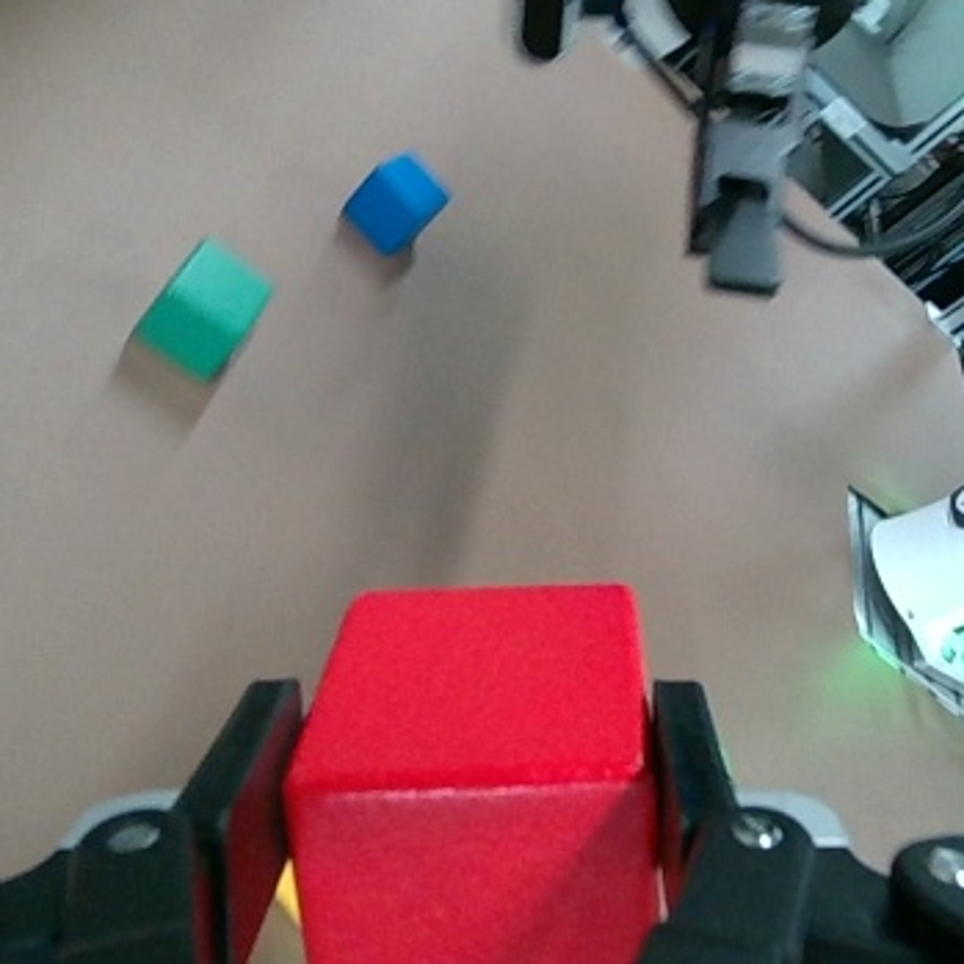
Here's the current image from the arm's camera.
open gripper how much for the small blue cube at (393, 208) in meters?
Somewhere near 0.065 m.
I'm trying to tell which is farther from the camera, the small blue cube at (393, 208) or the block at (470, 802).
It's the small blue cube.
